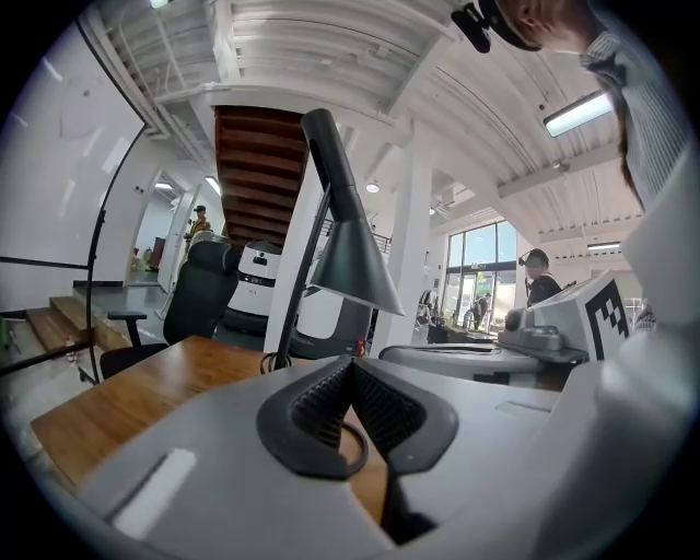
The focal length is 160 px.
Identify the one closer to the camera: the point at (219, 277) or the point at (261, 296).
the point at (219, 277)
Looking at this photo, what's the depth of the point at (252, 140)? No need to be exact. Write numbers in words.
one hundred fifty-two centimetres
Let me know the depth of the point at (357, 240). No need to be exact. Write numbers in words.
twenty-one centimetres
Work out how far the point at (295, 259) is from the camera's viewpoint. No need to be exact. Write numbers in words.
one hundred nineteen centimetres
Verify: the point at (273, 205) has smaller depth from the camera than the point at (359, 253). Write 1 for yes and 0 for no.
0
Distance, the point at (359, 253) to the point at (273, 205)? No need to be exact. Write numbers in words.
two hundred eighty-three centimetres
